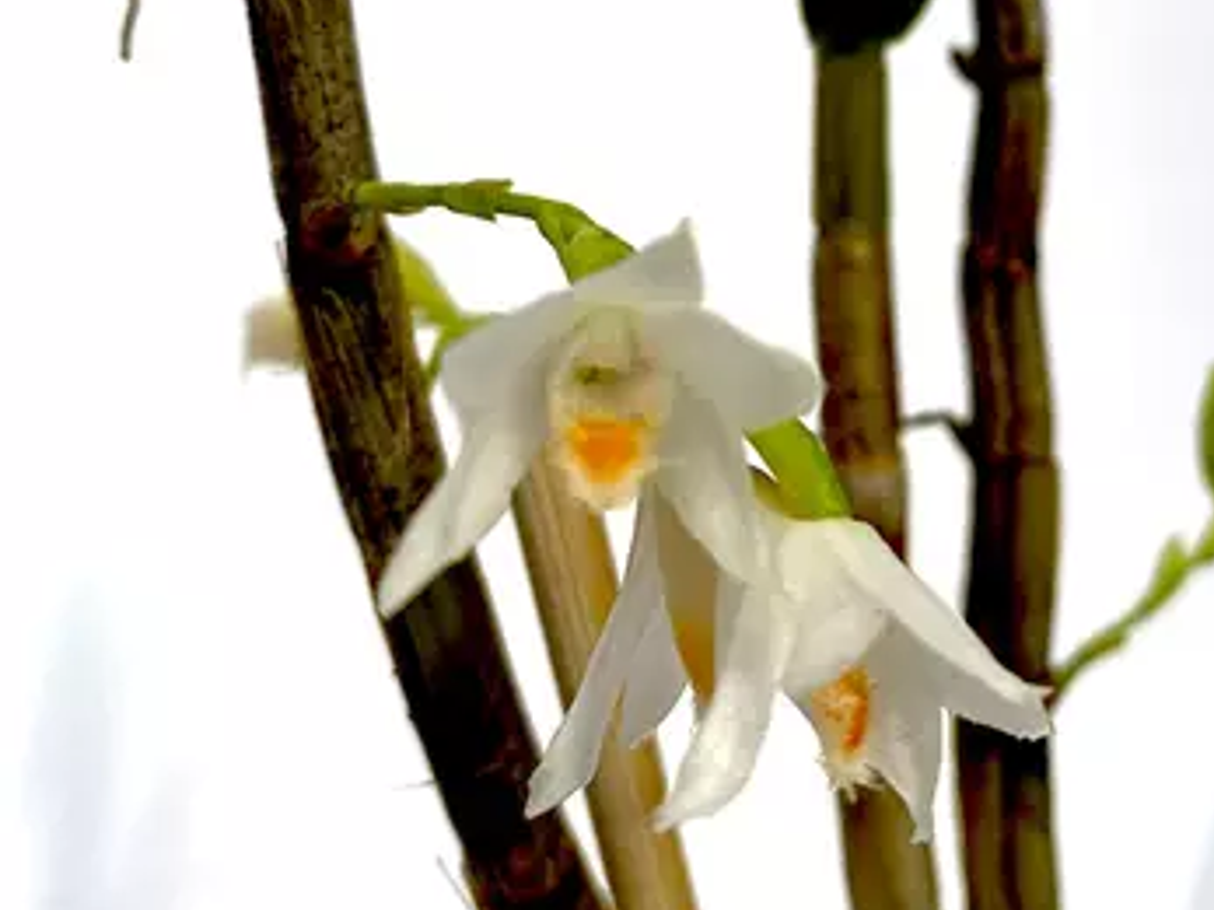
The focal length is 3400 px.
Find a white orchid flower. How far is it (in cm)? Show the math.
Location: (788, 649)
Opposite edges: (586, 670), (1037, 687)
Span in the image = √((1037 - 586)² + (687 - 670)²) = 451 px
Actual span ≈ 3.7 cm
Distance from the camera = focal length · actual span / span in the image = 3400 · 3.7 / 451 = 27.9 cm
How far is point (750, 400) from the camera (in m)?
0.27
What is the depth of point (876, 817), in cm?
34.4
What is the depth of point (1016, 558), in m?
0.35
